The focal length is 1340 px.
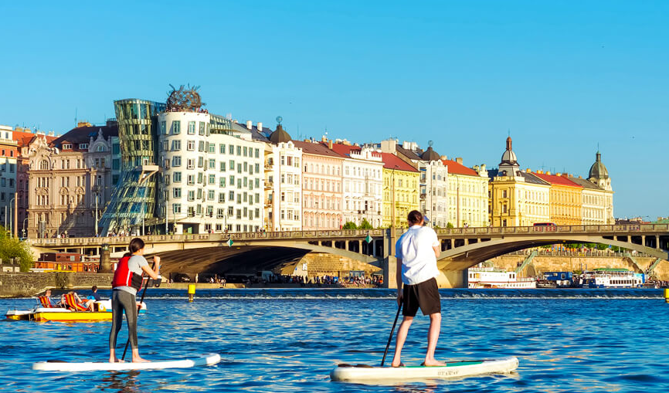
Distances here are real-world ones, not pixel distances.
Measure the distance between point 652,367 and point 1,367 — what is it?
12580mm

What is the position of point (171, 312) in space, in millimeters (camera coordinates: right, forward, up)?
(-8394, 69080, -5984)

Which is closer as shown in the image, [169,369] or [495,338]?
[169,369]

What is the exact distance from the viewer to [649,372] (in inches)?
968

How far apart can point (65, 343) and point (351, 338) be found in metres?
8.12

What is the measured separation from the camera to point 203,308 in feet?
251

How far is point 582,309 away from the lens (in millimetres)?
77619

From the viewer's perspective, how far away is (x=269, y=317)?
59.7 metres

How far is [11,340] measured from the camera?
36824mm

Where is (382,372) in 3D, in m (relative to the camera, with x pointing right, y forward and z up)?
(0.73, 20.10, -2.65)

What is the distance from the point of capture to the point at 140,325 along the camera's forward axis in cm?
4996

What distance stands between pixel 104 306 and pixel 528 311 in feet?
85.2

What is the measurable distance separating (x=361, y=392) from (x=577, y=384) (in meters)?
4.29

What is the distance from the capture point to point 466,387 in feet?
66.3

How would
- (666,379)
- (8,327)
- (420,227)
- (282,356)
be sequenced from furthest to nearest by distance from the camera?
(8,327), (282,356), (666,379), (420,227)

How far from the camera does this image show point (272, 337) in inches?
1514

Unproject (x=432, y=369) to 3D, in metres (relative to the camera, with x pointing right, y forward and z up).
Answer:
(1.50, 20.49, -2.65)

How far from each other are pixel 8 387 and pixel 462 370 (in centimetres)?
722

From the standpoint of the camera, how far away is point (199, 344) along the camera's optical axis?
3456cm

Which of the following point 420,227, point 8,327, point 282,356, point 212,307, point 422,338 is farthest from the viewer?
point 212,307

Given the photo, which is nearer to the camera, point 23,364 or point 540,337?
point 23,364

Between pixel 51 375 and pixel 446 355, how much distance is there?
9392mm

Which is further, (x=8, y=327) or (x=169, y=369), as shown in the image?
(x=8, y=327)
